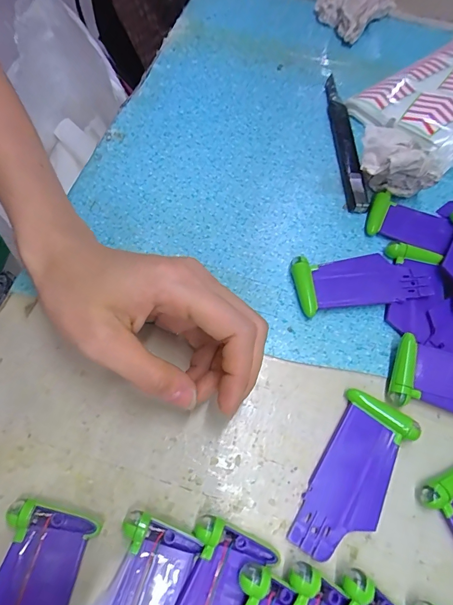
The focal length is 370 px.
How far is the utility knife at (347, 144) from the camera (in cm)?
31.8
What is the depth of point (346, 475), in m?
0.20
